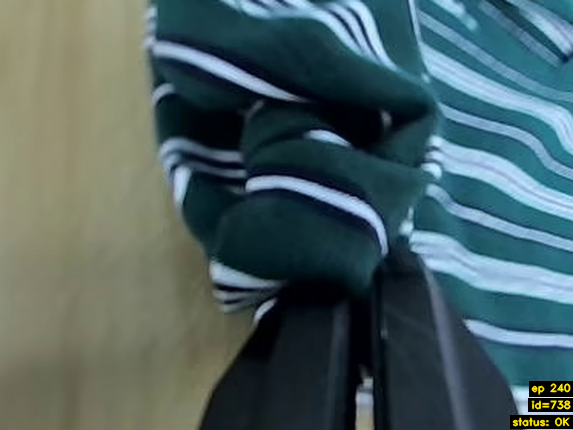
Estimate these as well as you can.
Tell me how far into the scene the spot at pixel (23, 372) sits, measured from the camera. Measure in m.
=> approx. 0.104 m
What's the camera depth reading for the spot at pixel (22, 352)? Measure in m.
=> approx. 0.105 m
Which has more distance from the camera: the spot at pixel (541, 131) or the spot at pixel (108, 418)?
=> the spot at pixel (541, 131)
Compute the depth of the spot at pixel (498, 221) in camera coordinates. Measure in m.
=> approx. 0.178 m
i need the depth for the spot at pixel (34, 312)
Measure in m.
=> approx. 0.108 m
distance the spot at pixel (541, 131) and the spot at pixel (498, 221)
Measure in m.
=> approx. 0.061 m
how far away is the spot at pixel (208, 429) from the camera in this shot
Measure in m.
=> approx. 0.063 m
